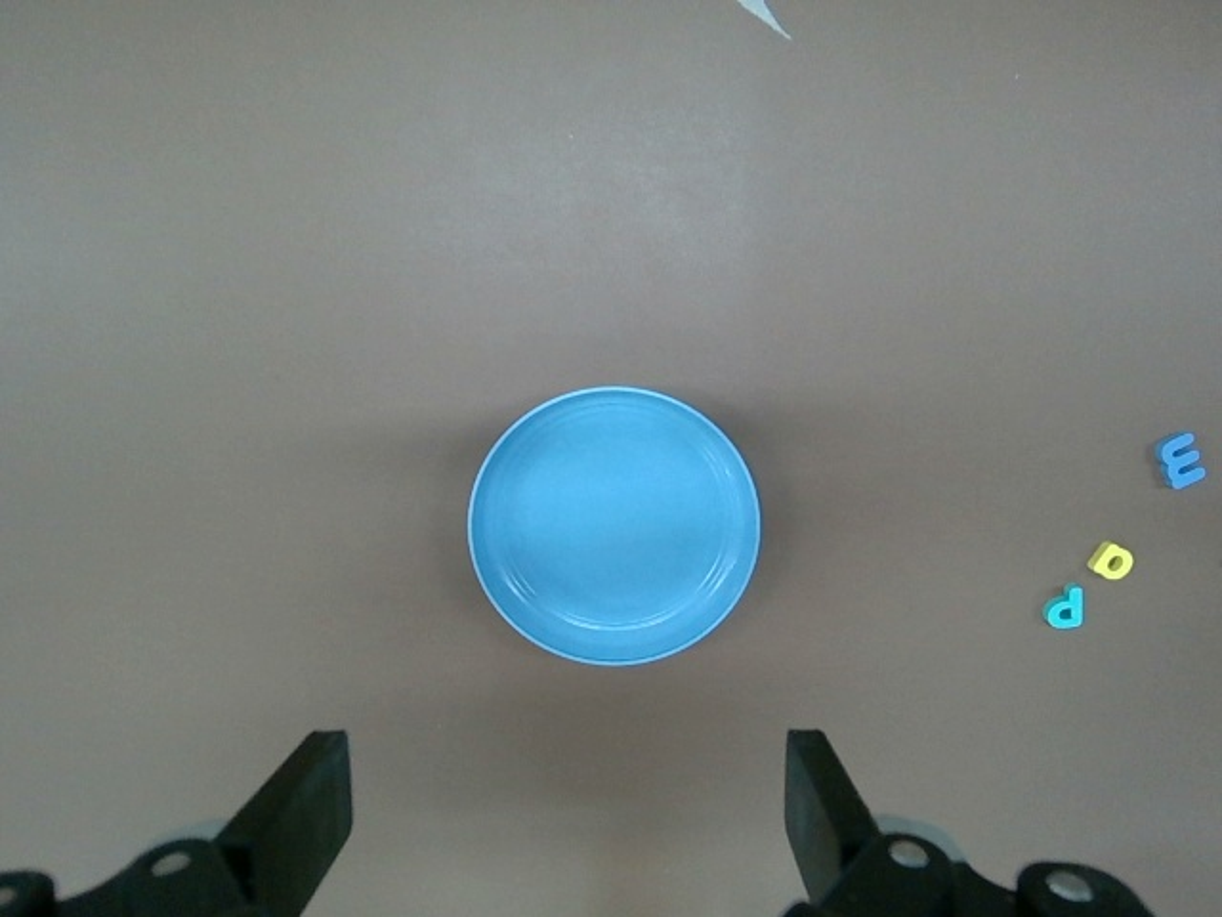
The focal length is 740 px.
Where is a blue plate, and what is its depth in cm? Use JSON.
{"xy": [613, 520], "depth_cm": 51.8}
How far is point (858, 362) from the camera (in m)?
0.50
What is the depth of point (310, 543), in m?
0.53
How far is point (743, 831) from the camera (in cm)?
58.3
